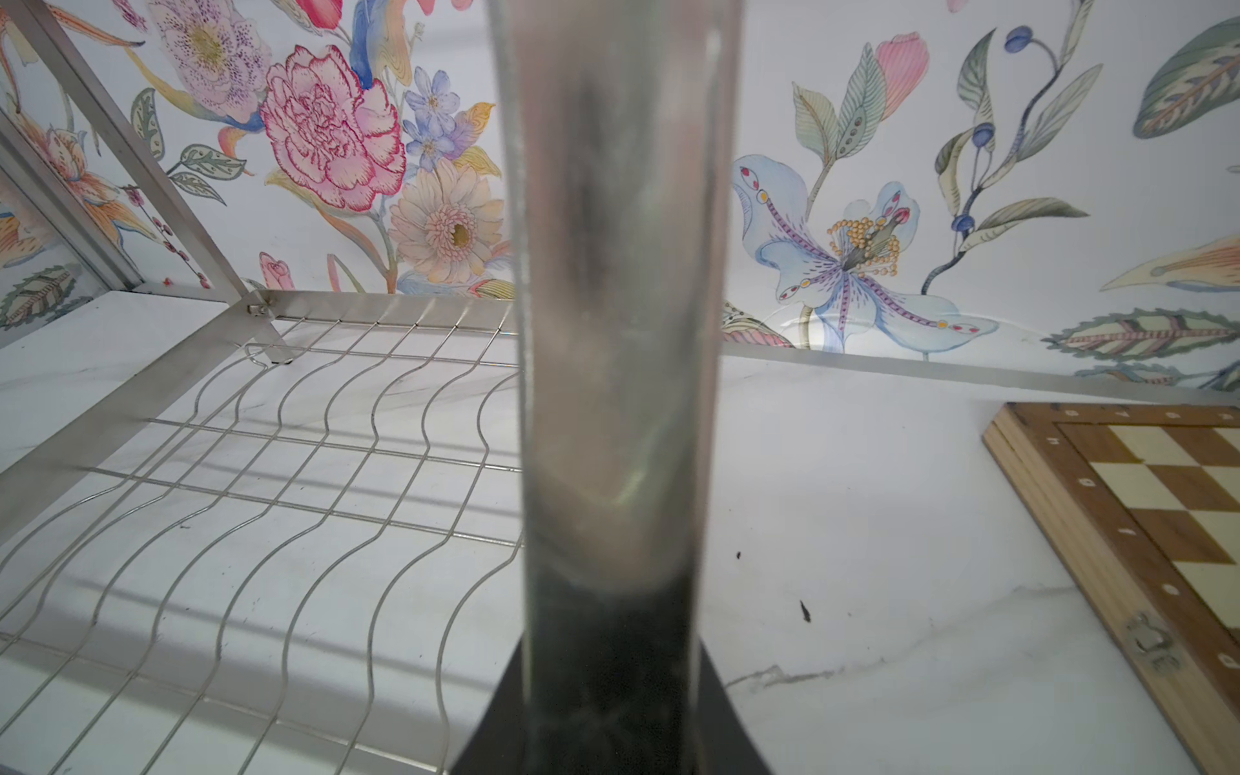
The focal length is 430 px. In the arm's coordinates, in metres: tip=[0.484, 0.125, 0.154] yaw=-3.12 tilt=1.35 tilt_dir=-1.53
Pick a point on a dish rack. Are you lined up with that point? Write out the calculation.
Dish rack: pixel (260, 588)
Where the gripper would land, going straight down: (599, 615)
Offset right in the picture ≈ -0.208 m
Offset up in the picture ≈ 0.079 m
Picture right, in the arm's axes = (cos(yaw), sin(yaw)) = (cos(-3.12), sin(-3.12)) = (-1.000, -0.022)
Picture up, in the arm's axes = (-sin(yaw), cos(yaw)) = (0.022, -1.000)
Move = offset right · picture right + offset up · picture up = -0.208 · (-1.000, -0.022) + 0.079 · (0.022, -1.000) = (0.210, -0.074) m
Target = tip + move = (0.484, 0.125) + (0.210, -0.074) = (0.694, 0.051) m
Distance to move = √(0.210² + (-0.074)²) = 0.223 m
Lined up (within 0.02 m)? 0.223 ≥ 0.02, so no
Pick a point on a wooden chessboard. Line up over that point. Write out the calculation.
Wooden chessboard: pixel (1100, 447)
Where the gripper would land, going straight down: (599, 615)
Offset right in the picture ≈ 0.268 m
Offset up in the picture ≈ 0.114 m
Picture right, in the arm's axes = (cos(yaw), sin(yaw)) = (cos(-3.12), sin(-3.12)) = (-1.000, -0.022)
Picture up, in the arm's axes = (-sin(yaw), cos(yaw)) = (0.022, -1.000)
Move = offset right · picture right + offset up · picture up = 0.268 · (-1.000, -0.022) + 0.114 · (0.022, -1.000) = (-0.265, -0.120) m
Target = tip + move = (0.484, 0.125) + (-0.265, -0.120) = (0.219, 0.005) m
Distance to move = √((-0.265)² + (-0.120)²) = 0.291 m
Already lined up (within 0.02 m)? 0.291 ≥ 0.02, so no
